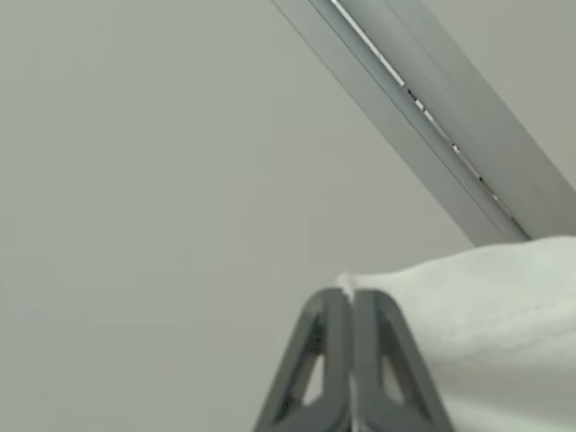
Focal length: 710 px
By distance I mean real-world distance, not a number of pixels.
The vector from point x=242, y=61 to point x=275, y=265 has a length of 119 millimetres.
The camera is separated from point x=275, y=265 by 406 millimetres.
Point x=202, y=12 lies at a distance from point x=316, y=197 of about 124 millimetres.
Seen from the camera, point x=242, y=61 lies at a depth of 419 millimetres.
Point x=173, y=378 appears at a camera distance of 389 millimetres.
Looking through the camera, point x=265, y=61 is about 420 millimetres away.
The z-distance from the camera to point x=322, y=125 is 419 millimetres.
